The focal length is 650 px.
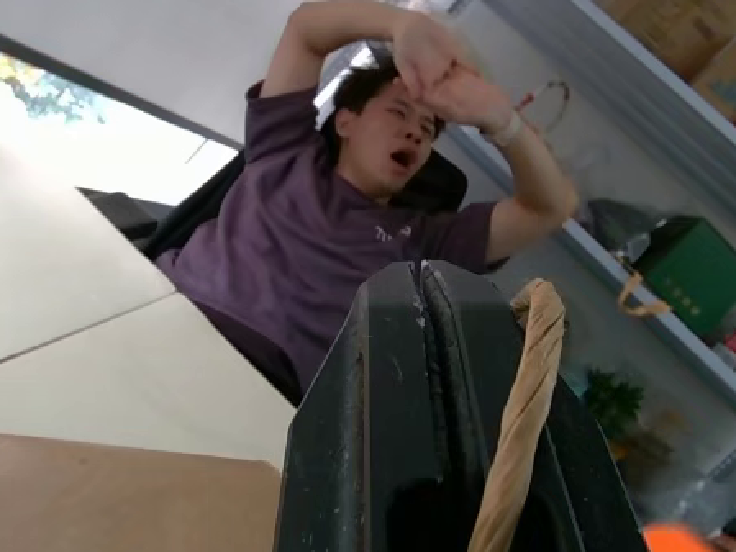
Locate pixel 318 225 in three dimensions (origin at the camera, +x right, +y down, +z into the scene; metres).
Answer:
(-0.074, -0.077, 0.957)

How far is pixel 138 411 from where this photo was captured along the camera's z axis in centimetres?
45.6

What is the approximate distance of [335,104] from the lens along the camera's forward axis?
3.222 feet

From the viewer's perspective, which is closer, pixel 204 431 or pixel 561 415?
pixel 561 415

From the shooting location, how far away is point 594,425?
66 millimetres

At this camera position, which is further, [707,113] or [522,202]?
[707,113]

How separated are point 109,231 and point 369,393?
638 millimetres

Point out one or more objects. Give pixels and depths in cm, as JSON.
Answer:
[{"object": "purple shirt", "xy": [353, 243], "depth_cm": 96.1}]

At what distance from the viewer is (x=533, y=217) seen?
0.938 metres

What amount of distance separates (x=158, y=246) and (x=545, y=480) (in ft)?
3.504

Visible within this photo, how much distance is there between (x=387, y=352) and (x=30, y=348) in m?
0.411

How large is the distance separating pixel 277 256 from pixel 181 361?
1.366 ft

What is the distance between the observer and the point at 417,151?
96.1 cm

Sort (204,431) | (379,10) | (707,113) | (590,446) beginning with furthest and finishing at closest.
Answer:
(707,113) > (379,10) > (204,431) > (590,446)

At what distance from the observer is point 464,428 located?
0.064 metres

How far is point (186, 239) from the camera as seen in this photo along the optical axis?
42.26 inches

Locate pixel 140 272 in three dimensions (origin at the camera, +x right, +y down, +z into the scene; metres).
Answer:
(-0.225, -0.004, 0.632)

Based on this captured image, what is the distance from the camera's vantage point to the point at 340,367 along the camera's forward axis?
0.245 feet
